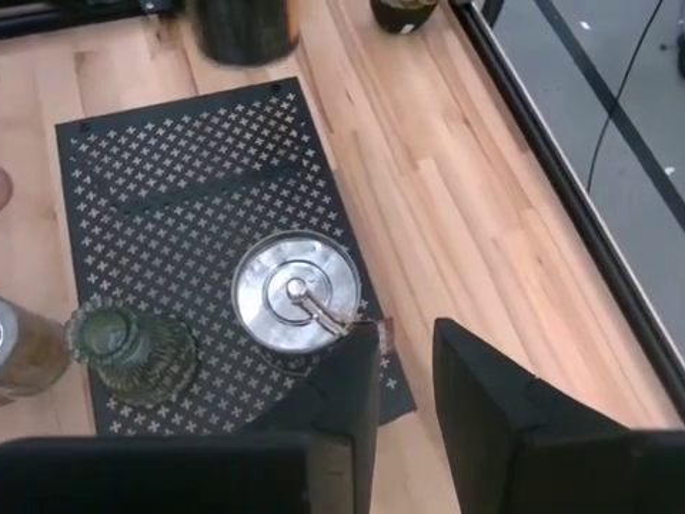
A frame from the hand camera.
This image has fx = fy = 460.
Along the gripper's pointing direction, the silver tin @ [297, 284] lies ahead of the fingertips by 6.0 inches.
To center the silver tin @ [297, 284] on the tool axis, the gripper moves 2.0 inches left and 2.1 inches down.
